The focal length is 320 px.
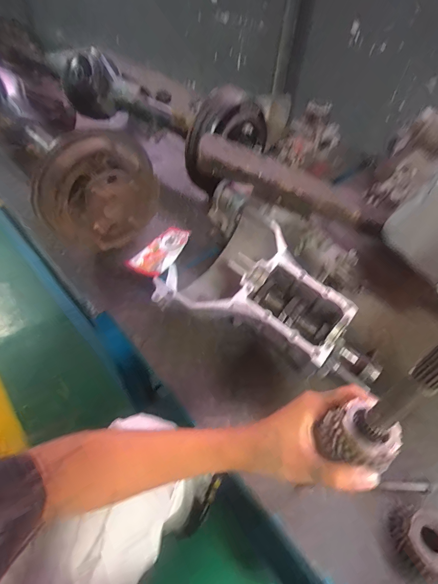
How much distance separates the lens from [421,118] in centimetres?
57.2

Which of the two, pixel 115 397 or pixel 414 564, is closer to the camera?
pixel 414 564

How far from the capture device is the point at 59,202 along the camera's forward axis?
654mm

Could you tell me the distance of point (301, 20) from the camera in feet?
7.319

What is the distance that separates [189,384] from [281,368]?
0.559ft

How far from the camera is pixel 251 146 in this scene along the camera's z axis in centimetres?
86.1

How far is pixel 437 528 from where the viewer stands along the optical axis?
41.3 centimetres

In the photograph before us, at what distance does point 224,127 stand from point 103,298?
52.7 centimetres

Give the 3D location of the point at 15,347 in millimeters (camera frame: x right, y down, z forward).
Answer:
(-388, 106, 603)

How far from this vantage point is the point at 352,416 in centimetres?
28.7

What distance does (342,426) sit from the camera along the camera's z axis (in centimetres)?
28.2

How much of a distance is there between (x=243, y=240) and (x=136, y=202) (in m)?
0.258

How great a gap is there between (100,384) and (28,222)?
0.383m

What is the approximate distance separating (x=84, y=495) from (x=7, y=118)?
1089 millimetres

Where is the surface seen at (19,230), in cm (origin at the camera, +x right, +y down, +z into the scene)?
(-40.1, -12.3, 63.7)

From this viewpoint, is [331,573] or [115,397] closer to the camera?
[331,573]

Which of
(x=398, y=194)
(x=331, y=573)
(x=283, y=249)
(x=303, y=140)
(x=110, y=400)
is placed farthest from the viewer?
(x=303, y=140)

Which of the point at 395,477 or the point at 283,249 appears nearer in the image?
the point at 395,477

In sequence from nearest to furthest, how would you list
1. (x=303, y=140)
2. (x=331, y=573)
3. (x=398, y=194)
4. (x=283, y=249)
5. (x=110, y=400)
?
(x=331, y=573), (x=283, y=249), (x=110, y=400), (x=398, y=194), (x=303, y=140)

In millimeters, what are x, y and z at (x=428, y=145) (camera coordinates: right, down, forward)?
(388, -272, 586)

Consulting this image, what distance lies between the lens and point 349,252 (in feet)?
2.199

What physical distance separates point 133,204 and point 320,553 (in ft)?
2.297

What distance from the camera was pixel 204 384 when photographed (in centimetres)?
56.7
